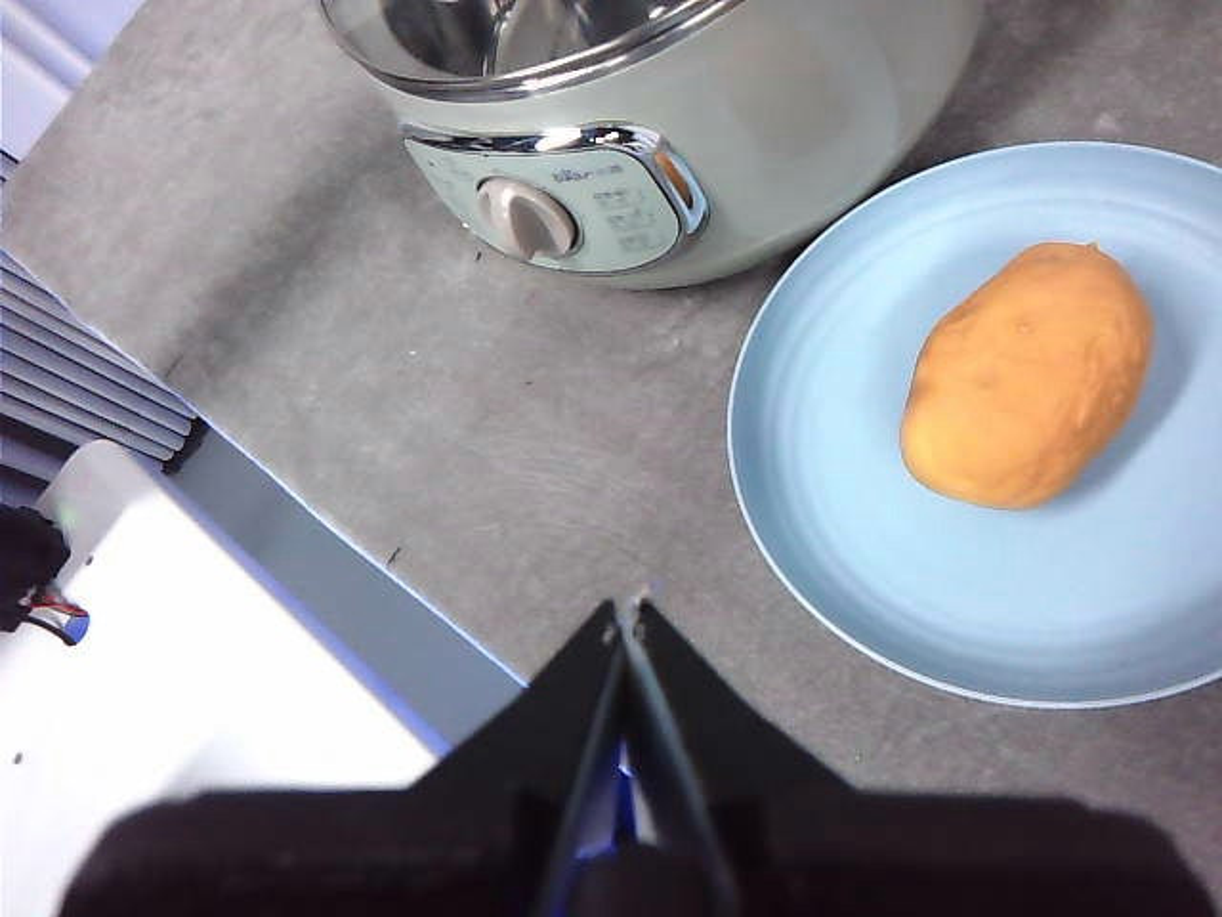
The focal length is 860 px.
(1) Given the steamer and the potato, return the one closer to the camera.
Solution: The potato
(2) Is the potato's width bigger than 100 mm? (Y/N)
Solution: N
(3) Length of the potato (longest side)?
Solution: 89 mm
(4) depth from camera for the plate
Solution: 315 mm
